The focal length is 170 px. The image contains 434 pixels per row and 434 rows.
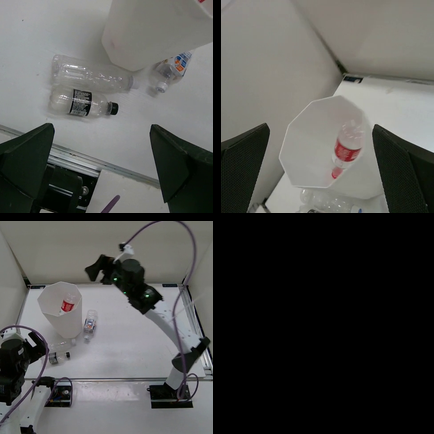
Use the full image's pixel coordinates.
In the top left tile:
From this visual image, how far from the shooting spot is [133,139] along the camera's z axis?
45.2 cm

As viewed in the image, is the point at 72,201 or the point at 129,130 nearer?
the point at 72,201

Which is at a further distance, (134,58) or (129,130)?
(129,130)

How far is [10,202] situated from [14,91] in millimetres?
347

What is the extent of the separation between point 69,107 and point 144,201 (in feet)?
1.003

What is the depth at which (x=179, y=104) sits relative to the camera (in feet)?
1.653

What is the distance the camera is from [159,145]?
0.120 m

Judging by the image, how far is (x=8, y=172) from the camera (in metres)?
0.085

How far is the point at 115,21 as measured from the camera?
0.325 m

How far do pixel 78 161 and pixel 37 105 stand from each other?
0.160 m

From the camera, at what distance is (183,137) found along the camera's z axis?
496mm

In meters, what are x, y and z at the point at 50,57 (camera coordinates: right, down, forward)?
(-0.133, -0.117, 0.415)

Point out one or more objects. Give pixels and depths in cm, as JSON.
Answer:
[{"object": "metal rail", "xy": [79, 155], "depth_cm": 41.1}]

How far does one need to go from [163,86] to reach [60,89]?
0.258 m

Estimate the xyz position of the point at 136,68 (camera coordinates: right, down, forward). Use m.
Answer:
(0.076, -0.095, 0.439)

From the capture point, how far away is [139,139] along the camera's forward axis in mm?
458

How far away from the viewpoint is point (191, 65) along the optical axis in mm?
532

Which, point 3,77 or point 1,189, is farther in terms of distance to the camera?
point 3,77
